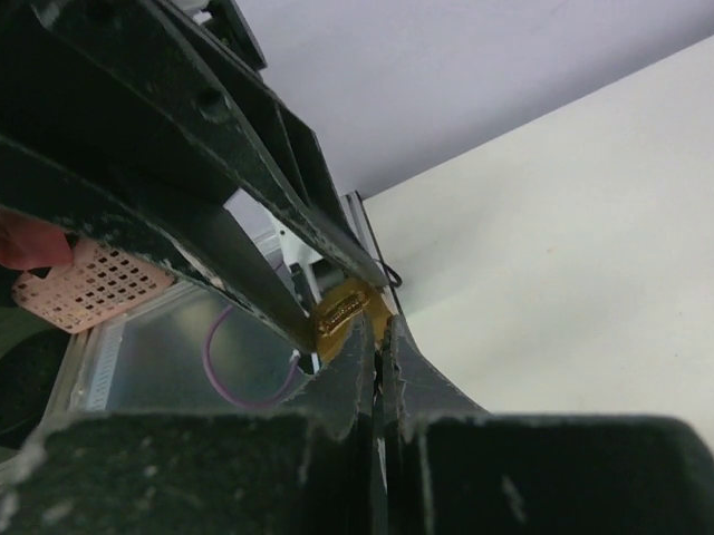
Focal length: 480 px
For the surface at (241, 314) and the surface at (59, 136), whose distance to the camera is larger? the surface at (241, 314)
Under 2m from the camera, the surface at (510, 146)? yes
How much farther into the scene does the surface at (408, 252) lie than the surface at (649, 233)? approximately 0.149m
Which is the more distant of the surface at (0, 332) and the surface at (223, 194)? the surface at (0, 332)
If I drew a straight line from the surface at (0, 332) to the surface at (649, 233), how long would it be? approximately 2.231m
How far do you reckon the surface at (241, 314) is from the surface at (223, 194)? approximately 0.579m
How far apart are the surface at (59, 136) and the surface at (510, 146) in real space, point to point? approximately 0.727m
